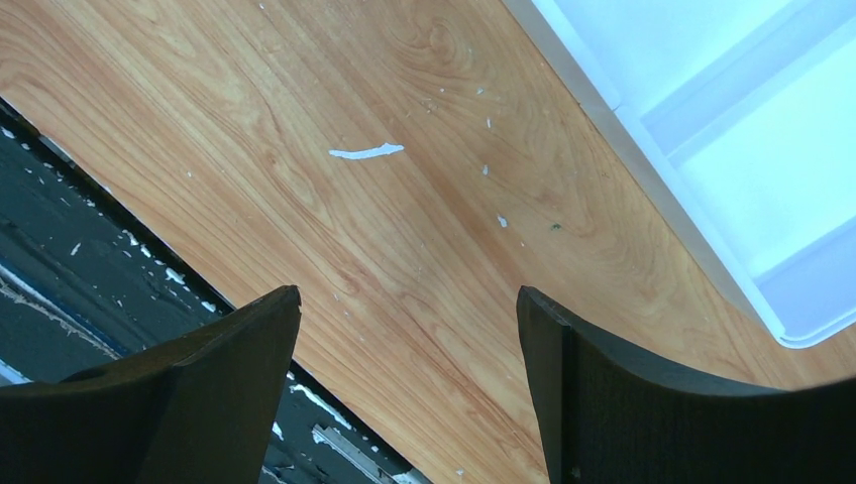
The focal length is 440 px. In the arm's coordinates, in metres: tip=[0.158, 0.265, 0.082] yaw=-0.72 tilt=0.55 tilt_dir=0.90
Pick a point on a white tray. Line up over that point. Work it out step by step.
White tray: at (712, 81)
Spot straight below the gripper: (415, 236)
Gap right in the image ≈ 0.124 m
Gap up in the image ≈ 0.073 m
Image right, in the arm's axes = (cos(yaw), sin(yaw)) = (cos(-0.72), sin(-0.72)) = (0.752, -0.659)
Image up, in the arm's axes = (-sin(yaw), cos(yaw)) = (0.659, 0.752)
Move = gap right · image right + gap up · image up = 0.124 · (0.752, -0.659) + 0.073 · (0.659, 0.752) = (0.141, -0.027) m
Target = tip + move = (0.158, 0.265) + (0.141, -0.027) = (0.299, 0.238) m
Length of the move = √(0.141² + (-0.027)²) = 0.144 m
Already lined up (within 0.02 m)? 0.144 ≥ 0.02, so no
